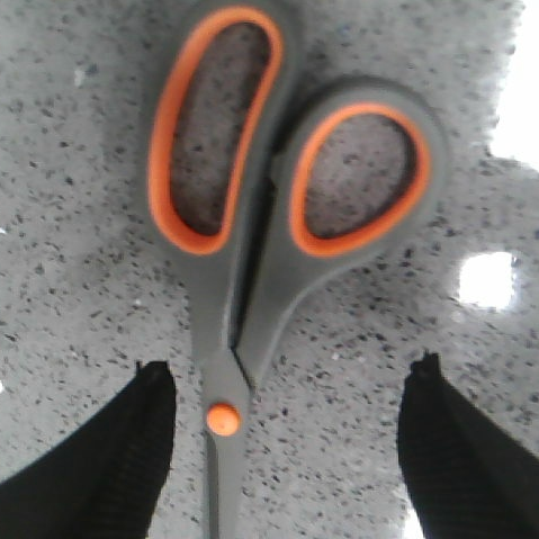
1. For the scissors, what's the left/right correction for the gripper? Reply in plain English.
For the scissors: 0.011 m to the left.
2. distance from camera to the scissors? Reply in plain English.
Looks like 0.156 m.
